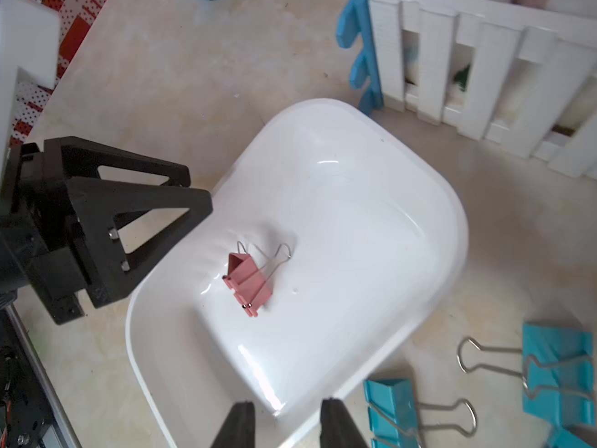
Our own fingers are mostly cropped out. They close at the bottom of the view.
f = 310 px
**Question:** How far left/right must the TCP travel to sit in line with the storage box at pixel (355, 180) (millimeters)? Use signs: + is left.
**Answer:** -59

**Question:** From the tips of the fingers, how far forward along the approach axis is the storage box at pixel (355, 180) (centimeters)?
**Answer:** 19.5

